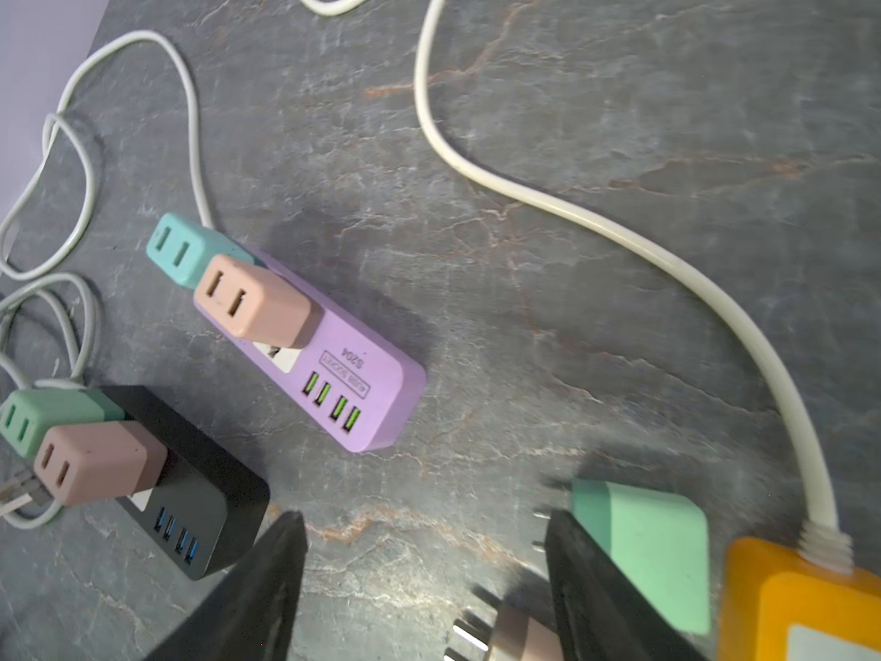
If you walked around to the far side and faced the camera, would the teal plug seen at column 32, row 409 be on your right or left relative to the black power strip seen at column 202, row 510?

Right

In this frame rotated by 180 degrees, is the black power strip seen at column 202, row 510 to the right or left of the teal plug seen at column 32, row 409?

Left

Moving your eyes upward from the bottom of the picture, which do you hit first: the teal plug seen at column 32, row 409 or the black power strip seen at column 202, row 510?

The black power strip

